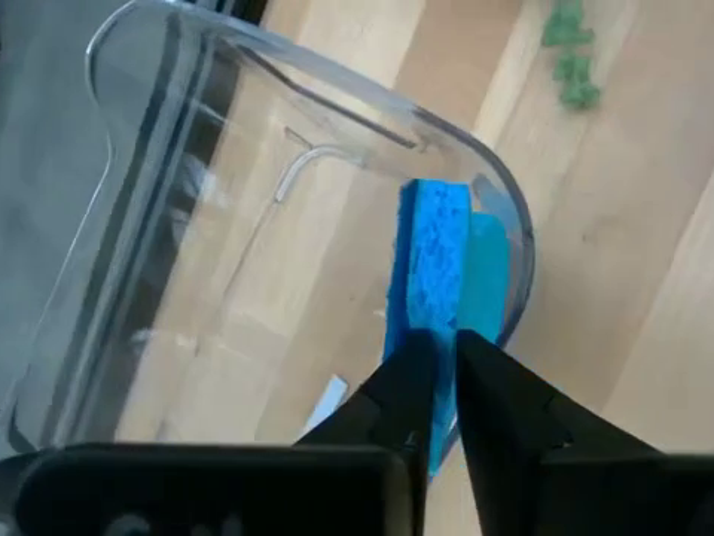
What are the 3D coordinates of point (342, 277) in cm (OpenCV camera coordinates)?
(-0.7, 0.5, 24.1)

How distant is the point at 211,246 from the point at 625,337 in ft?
0.713

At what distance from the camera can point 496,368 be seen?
0.272 feet

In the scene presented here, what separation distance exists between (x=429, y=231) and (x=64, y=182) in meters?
1.890

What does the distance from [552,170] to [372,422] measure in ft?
0.557

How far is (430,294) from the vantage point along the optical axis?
109 mm

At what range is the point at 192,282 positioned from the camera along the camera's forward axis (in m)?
0.287

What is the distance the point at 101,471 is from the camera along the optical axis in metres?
0.037

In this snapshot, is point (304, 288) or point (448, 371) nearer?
point (448, 371)

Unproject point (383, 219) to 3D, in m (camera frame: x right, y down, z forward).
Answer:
(0.013, -0.023, 0.234)

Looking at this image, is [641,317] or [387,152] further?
[387,152]

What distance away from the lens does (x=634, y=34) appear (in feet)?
0.628

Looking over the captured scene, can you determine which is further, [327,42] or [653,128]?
[327,42]

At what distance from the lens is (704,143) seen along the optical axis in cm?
17.5

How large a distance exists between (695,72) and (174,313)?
0.284m

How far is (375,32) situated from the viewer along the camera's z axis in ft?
0.808

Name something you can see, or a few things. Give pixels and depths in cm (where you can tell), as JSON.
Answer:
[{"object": "blue sponge", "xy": [433, 268], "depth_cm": 11.0}, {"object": "clear bin", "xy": [164, 224]}]

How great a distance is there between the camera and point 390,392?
75 mm
